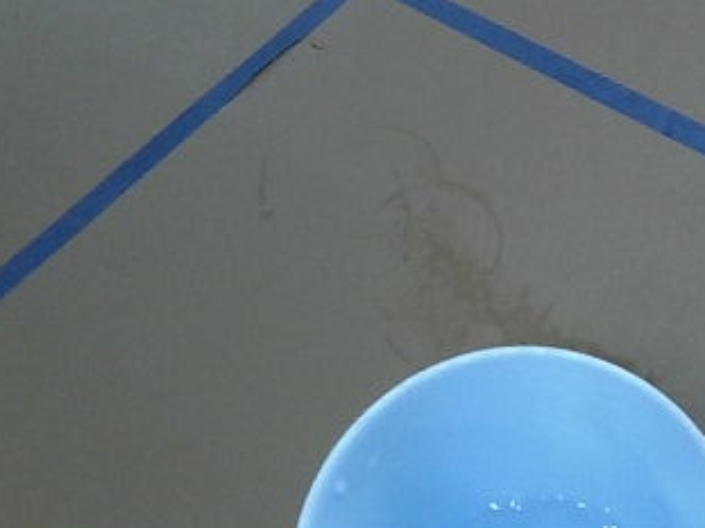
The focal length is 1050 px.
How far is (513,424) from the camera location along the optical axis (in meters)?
0.214

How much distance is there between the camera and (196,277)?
0.319m

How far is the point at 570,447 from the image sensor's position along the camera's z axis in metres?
0.221

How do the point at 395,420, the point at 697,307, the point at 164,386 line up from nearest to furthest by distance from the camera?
1. the point at 395,420
2. the point at 697,307
3. the point at 164,386

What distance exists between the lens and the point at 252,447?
285 millimetres

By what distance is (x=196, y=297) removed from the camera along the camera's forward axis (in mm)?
315

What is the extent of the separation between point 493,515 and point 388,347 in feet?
0.210

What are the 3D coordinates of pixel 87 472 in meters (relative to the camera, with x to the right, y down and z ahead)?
(-0.070, 0.056, 0.294)

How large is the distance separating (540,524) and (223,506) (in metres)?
0.084

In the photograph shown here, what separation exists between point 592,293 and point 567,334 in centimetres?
1.4

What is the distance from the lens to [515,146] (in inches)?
12.50

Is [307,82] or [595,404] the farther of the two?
[307,82]

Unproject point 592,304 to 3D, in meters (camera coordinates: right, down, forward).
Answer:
(0.066, 0.011, 0.282)

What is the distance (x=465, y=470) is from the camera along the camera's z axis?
22.3 cm

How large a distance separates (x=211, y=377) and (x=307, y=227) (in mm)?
53

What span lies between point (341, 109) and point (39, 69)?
0.377 ft

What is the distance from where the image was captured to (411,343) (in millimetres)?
290

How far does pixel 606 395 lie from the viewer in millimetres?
199

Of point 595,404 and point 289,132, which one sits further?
point 289,132

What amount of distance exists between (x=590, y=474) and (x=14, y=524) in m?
0.155

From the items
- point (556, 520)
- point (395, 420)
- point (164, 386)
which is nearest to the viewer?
point (395, 420)

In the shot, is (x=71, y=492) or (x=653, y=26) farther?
(x=653, y=26)

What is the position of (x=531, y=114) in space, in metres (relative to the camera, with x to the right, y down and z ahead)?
(0.056, -0.047, 0.322)
